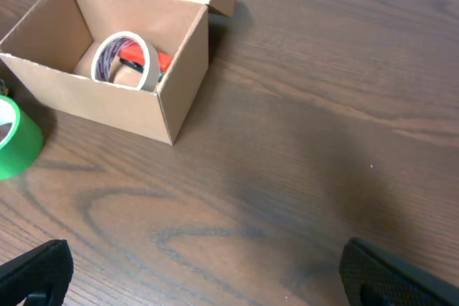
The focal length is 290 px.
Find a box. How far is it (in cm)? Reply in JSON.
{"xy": [47, 47], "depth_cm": 35.5}
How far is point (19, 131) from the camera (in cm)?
31.6
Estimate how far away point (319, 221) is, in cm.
30.3
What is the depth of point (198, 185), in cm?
32.5
